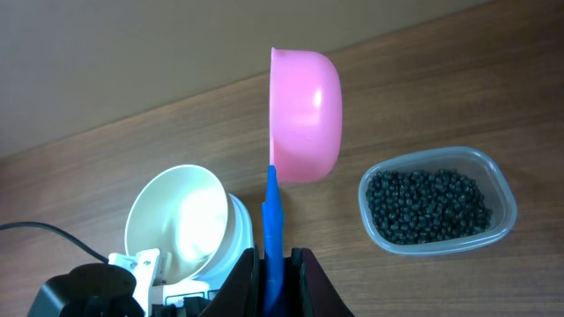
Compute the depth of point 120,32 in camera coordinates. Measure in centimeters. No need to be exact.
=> Roughly 50 centimeters.
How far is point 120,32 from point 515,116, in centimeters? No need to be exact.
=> Close to 65 centimeters.
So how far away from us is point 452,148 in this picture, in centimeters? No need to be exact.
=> It's 35 centimeters away.
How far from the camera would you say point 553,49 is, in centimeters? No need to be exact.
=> 44 centimeters or so.
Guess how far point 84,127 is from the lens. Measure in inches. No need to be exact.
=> It's roughly 28 inches from the lens.
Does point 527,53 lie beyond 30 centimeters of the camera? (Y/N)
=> Y
